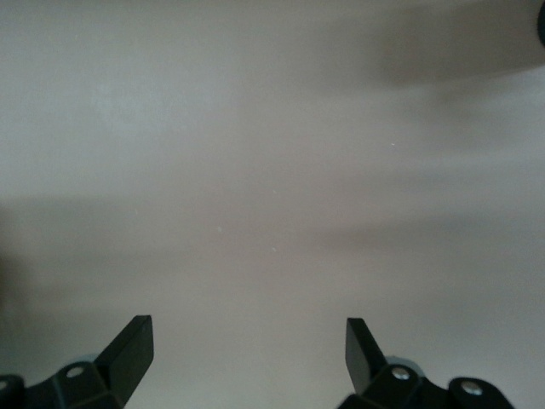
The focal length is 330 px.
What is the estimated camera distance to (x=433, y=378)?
22.08 inches

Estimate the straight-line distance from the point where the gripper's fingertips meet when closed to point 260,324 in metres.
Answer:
0.407

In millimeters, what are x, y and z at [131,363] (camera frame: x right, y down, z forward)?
(-56, 62, 128)

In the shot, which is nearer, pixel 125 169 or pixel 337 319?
pixel 125 169

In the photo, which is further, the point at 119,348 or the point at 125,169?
the point at 125,169

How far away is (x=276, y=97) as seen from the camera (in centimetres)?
46.3

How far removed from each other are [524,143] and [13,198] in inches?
30.37

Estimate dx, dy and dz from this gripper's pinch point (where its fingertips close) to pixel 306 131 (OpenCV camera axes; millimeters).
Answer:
(56, -166, 309)

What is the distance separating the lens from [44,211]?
20.23 inches

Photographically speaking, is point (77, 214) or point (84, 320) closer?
point (77, 214)

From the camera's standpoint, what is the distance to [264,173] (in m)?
0.488

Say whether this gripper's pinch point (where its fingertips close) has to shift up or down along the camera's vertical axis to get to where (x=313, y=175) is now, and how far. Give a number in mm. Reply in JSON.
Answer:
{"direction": "up", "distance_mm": 104}

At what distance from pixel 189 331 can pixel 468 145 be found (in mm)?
525

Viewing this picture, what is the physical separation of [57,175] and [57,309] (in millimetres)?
231

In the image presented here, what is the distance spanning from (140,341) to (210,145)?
377mm

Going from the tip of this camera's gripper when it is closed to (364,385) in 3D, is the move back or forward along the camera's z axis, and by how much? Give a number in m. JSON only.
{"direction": "back", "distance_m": 0.045}

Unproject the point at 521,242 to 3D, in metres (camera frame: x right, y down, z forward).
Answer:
(0.378, 0.056, 0.500)

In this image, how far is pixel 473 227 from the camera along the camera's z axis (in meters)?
0.497

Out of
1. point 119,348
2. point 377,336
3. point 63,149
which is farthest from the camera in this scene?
point 377,336

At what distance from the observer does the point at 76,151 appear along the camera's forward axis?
490 millimetres

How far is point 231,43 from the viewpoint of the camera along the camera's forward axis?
448 mm

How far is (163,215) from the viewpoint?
20.02 inches

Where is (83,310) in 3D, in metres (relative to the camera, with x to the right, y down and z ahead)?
(-0.323, 0.177, 0.552)

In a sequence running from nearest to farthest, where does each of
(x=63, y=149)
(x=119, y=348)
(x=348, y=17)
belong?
(x=119, y=348) < (x=348, y=17) < (x=63, y=149)

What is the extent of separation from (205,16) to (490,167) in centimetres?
45.5

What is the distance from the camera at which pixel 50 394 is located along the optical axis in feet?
0.326

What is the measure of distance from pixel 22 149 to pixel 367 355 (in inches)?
22.65
